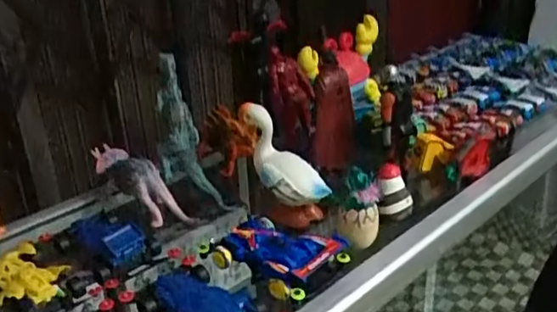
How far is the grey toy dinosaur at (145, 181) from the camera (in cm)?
72.6
